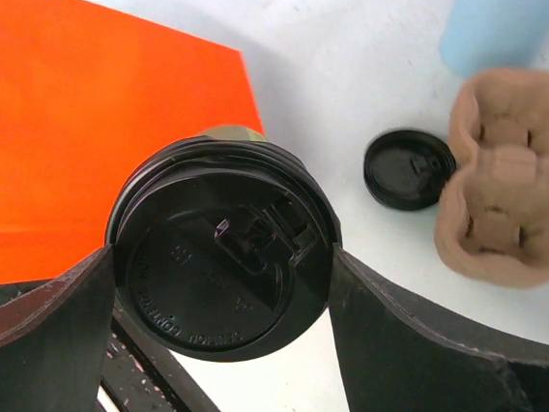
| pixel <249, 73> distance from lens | 22.9 inches. |
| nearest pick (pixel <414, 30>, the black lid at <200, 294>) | The black lid at <200, 294>. |
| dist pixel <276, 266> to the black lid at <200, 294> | 1.1 inches. |
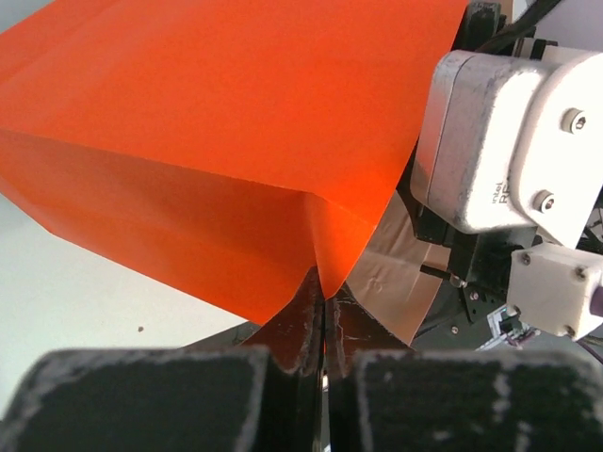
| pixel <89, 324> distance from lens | 13.0 inches. |
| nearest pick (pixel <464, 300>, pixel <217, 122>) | Pixel <217, 122>. |
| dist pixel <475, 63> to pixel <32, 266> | 13.2 inches. |
